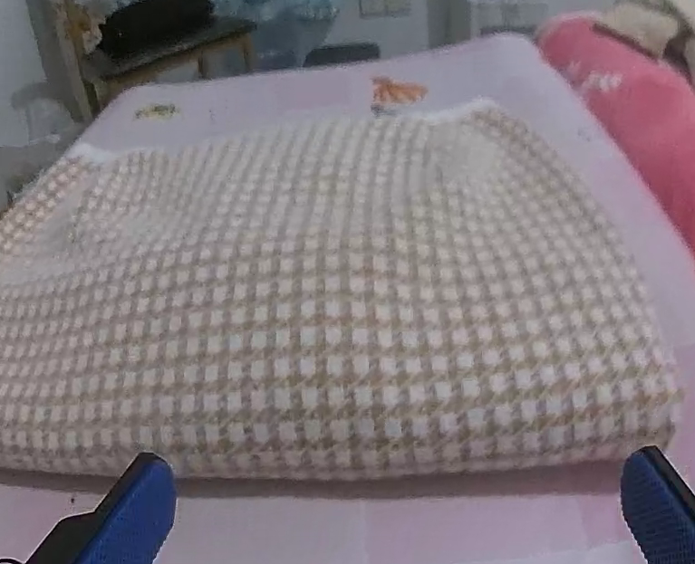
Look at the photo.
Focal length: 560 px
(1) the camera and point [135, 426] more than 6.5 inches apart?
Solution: yes
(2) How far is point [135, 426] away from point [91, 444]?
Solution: roughly 1.1 inches
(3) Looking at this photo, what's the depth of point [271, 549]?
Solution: roughly 8.8 inches
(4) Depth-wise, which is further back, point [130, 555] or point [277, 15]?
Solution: point [277, 15]
